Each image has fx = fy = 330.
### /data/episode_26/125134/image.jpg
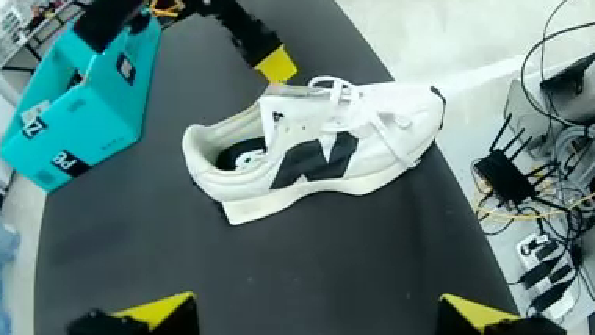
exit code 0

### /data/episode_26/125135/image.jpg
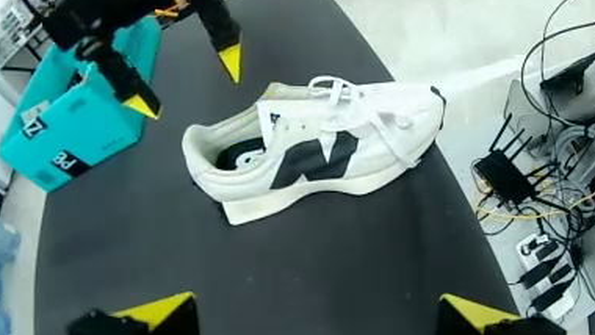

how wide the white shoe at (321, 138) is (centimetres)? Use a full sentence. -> The physical width of the white shoe at (321, 138) comes out to 11.6cm.
